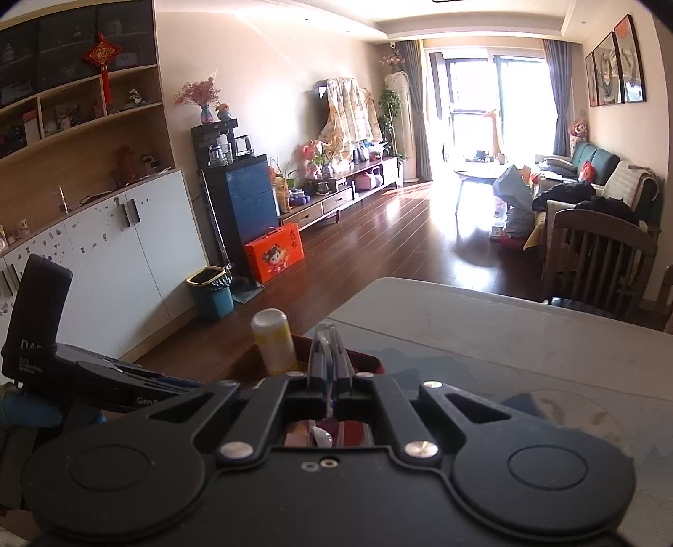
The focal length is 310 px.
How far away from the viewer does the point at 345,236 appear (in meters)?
2.992

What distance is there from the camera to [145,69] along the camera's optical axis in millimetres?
1329

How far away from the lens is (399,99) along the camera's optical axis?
12.795 ft

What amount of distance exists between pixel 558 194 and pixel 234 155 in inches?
95.89

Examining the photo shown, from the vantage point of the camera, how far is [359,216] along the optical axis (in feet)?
11.432

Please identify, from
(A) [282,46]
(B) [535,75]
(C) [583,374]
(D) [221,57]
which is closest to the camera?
(C) [583,374]

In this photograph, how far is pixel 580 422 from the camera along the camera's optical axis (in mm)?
277

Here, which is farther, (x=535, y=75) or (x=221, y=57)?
(x=535, y=75)

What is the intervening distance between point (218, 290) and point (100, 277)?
0.761m

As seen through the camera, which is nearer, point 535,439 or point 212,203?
point 535,439

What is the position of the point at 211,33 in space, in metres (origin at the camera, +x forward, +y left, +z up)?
(1.816, 0.977, 2.111)

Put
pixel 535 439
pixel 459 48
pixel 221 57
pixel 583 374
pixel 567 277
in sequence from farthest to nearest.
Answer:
1. pixel 459 48
2. pixel 221 57
3. pixel 567 277
4. pixel 583 374
5. pixel 535 439

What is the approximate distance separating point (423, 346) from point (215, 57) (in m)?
2.682

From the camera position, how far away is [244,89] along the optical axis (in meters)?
2.259

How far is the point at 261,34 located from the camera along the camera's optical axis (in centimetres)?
220.3

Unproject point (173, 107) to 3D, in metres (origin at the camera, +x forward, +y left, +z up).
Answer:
(1.803, 1.134, 1.312)

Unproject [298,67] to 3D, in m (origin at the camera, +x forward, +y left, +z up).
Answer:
(2.696, 0.328, 2.319)

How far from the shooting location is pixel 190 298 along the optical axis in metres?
1.984

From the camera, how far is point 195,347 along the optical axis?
5.775 ft

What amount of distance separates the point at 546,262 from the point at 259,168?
2113 millimetres

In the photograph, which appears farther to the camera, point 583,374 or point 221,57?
point 221,57

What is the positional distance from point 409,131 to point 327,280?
126.03 inches

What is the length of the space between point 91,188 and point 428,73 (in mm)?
4626
